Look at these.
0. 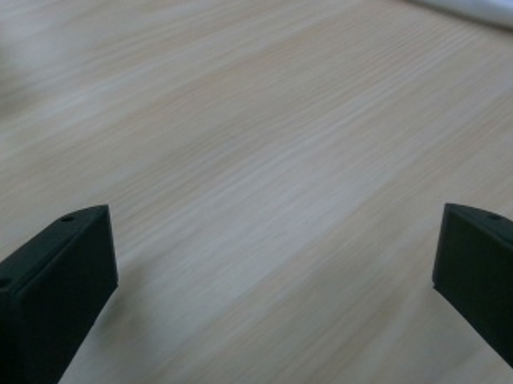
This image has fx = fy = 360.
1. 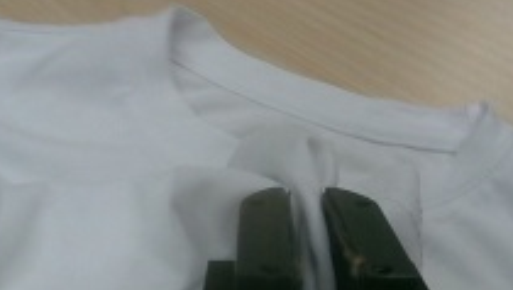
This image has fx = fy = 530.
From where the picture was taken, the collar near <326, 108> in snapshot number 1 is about 0.213 m away.
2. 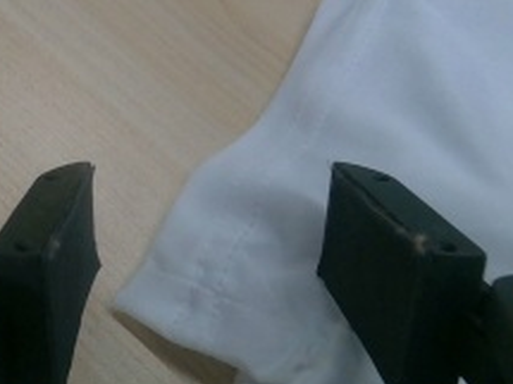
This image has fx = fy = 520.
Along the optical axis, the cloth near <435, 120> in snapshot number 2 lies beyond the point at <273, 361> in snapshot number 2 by 0.054 m.
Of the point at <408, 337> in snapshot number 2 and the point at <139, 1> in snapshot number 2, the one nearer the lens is the point at <408, 337> in snapshot number 2.
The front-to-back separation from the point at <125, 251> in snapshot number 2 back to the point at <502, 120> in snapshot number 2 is 0.030 m.
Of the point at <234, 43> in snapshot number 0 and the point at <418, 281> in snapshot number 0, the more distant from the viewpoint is the point at <234, 43> in snapshot number 0.
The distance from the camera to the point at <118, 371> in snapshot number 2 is 0.119 m.
